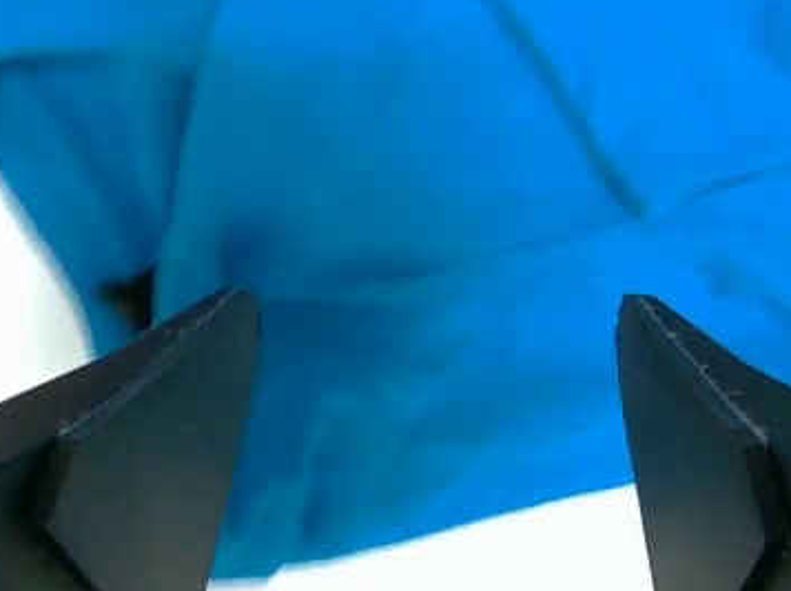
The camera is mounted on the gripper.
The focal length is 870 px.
From the fingertips, the distance to the blue fabric located at <659, 7> comes to 13.3 cm.
